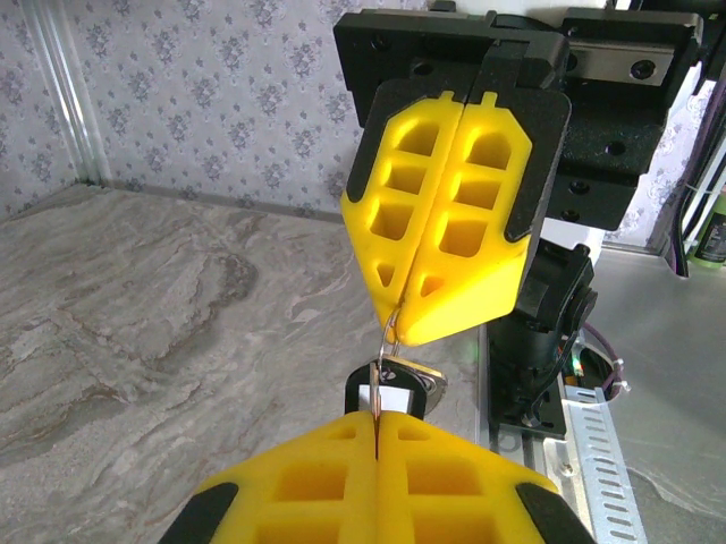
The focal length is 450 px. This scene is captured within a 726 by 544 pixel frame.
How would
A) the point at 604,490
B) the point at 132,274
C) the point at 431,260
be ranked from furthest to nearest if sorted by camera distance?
the point at 132,274 > the point at 604,490 > the point at 431,260

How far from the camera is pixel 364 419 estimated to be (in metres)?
0.085

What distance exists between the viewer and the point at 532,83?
0.376 feet

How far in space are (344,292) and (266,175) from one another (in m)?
0.337

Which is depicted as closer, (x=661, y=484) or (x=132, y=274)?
(x=661, y=484)

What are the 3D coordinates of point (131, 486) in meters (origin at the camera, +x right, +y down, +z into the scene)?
(-0.187, 0.169, 0.347)

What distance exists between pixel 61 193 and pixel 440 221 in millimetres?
850

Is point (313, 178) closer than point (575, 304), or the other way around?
point (575, 304)

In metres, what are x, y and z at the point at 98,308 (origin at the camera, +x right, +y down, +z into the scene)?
(-0.316, 0.042, 0.515)

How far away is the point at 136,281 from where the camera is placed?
1.848 ft

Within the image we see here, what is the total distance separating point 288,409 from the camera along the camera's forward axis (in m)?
0.417

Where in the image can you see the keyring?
(391, 341)

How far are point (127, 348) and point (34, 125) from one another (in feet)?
1.681

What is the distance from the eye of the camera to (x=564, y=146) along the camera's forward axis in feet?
0.472

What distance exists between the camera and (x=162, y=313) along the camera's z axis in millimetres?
517

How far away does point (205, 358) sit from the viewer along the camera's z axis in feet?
1.520

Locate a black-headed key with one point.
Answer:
(419,391)

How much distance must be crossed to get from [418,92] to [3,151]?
821 mm

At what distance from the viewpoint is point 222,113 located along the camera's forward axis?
0.747m
